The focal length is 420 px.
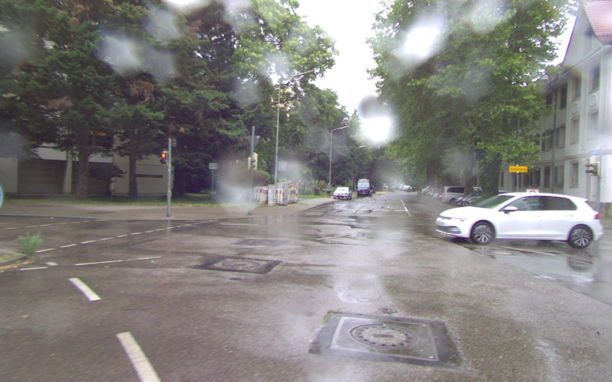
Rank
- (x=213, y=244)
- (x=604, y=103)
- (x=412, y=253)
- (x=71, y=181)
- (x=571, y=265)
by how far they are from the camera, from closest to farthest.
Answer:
(x=412, y=253) → (x=213, y=244) → (x=571, y=265) → (x=604, y=103) → (x=71, y=181)

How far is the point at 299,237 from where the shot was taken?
12.1m

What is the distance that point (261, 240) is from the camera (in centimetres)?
1110

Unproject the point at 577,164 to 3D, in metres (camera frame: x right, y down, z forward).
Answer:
(19.14, -1.82, 30.60)

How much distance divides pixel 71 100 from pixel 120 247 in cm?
1658

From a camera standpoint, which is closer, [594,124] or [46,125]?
[46,125]

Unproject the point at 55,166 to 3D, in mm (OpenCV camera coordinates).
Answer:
(-20592, -1972, 33329)

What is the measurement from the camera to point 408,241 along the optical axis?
38.3 ft

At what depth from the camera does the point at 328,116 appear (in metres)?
37.0

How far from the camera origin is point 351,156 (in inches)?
2835

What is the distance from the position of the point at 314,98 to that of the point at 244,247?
22.3 metres

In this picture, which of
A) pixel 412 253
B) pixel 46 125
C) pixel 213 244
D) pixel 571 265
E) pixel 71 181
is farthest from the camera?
pixel 71 181

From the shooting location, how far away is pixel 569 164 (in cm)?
3163

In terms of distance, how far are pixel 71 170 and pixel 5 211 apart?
58.0ft

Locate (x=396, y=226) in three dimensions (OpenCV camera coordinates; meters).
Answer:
(3.43, 1.29, 16.12)

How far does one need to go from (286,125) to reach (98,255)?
76.1 feet

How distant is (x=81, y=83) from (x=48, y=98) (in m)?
3.65

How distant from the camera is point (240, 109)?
2700cm

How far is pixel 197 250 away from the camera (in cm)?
906

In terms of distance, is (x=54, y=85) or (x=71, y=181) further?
(x=71, y=181)

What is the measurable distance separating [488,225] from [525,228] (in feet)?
3.22

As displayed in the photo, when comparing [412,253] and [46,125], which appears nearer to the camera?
[412,253]

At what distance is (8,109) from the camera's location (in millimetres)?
22706
